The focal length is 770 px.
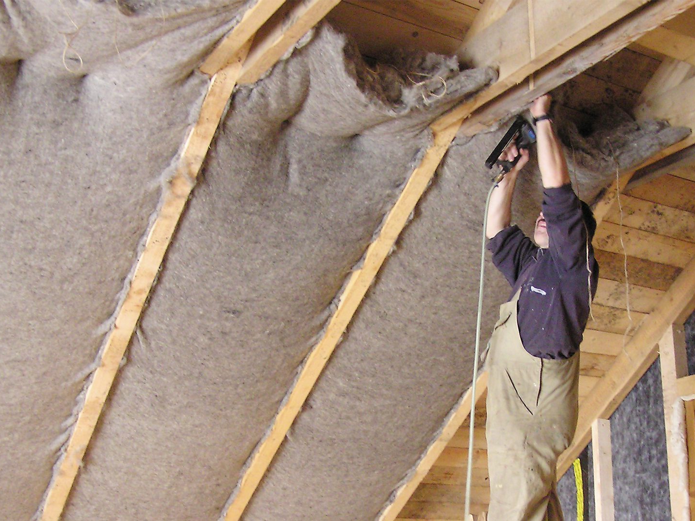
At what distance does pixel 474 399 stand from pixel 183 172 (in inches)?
40.3

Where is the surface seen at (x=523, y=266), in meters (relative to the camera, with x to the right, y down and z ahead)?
(0.54, 0.02, 2.34)

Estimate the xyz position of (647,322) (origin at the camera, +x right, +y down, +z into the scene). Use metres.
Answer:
(1.31, 0.27, 3.31)

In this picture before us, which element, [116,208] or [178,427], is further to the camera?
[178,427]

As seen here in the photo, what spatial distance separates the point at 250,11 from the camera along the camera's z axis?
5.53ft

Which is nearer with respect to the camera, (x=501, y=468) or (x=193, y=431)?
(x=501, y=468)

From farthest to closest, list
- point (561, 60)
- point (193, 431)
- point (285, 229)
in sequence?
point (193, 431)
point (285, 229)
point (561, 60)

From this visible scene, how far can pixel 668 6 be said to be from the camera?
161cm

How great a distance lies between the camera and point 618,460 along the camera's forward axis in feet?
11.5

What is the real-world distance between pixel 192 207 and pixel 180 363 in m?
0.59

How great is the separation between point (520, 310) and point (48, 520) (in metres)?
1.90

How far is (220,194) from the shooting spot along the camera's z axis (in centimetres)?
217

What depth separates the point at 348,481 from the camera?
9.99 feet

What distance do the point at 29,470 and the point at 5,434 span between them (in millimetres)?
234

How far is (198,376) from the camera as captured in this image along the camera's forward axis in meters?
2.54

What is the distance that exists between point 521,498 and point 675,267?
5.02ft

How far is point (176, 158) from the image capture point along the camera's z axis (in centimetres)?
207

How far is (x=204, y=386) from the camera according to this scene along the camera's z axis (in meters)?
2.58

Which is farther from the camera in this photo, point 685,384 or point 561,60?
point 685,384

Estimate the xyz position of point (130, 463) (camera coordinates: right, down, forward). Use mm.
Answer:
(-770, 722, 2753)

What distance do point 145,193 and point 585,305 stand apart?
1.25 meters

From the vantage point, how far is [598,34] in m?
1.78

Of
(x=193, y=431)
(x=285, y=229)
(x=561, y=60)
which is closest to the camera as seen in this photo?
(x=561, y=60)
